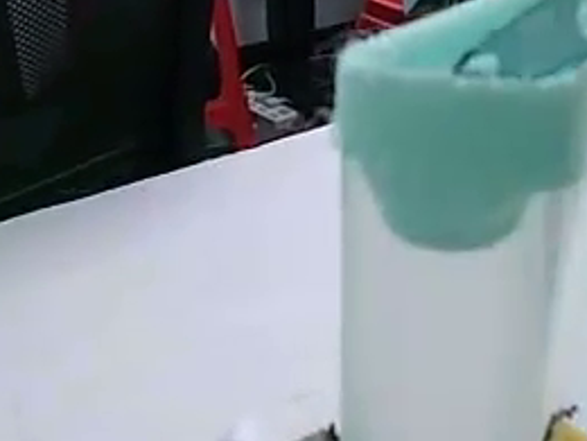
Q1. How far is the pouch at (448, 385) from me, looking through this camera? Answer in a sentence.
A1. Measured from the camera, the pouch at (448, 385) is 104 millimetres away.

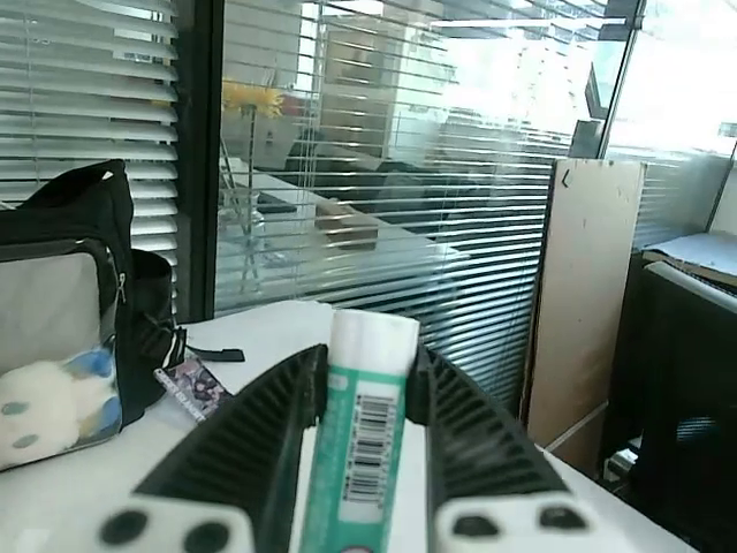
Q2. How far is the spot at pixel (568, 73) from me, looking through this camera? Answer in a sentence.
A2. Measured from the camera, the spot at pixel (568, 73) is 1020 millimetres away.

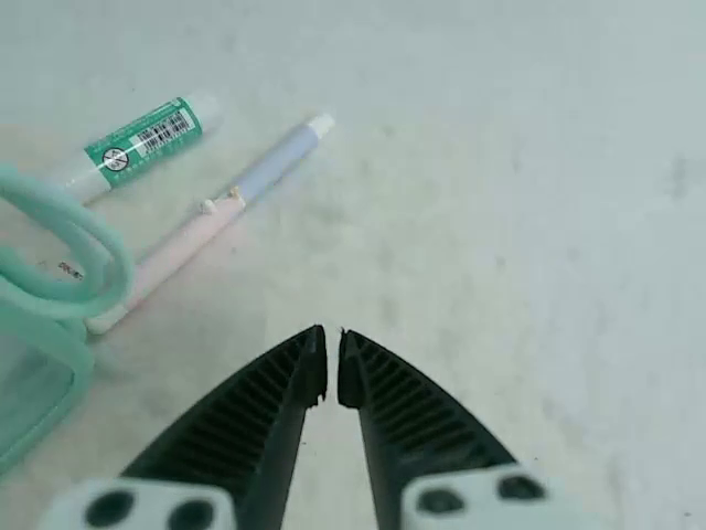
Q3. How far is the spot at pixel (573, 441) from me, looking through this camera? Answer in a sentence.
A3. Measured from the camera, the spot at pixel (573, 441) is 222 millimetres away.

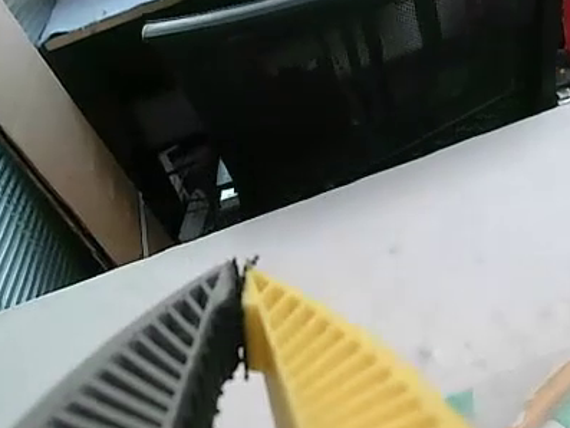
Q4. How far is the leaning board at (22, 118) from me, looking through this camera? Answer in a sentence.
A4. Measured from the camera, the leaning board at (22, 118) is 1118 millimetres away.

